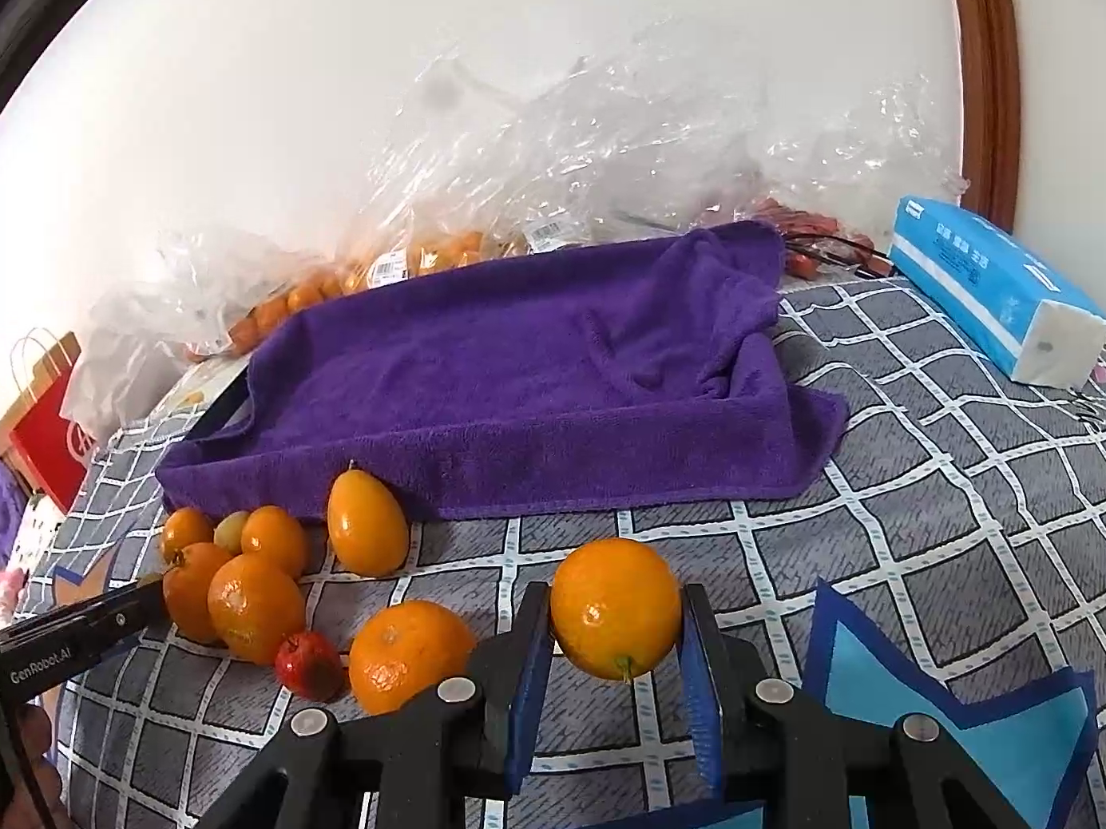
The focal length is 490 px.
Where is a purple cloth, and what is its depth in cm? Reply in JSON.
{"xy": [595, 377], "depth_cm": 24.4}
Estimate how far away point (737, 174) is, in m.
0.310
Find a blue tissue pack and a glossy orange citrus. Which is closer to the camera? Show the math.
Blue tissue pack: at (1025, 316), depth ≈ 17.9 cm
Glossy orange citrus: at (616, 597), depth ≈ 9.8 cm
Compare the depths: 9.8 < 17.9
Closer to the camera: glossy orange citrus
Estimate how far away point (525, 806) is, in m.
0.105
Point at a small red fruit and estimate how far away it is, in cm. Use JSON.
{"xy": [307, 662], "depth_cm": 12.8}
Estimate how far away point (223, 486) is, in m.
0.184
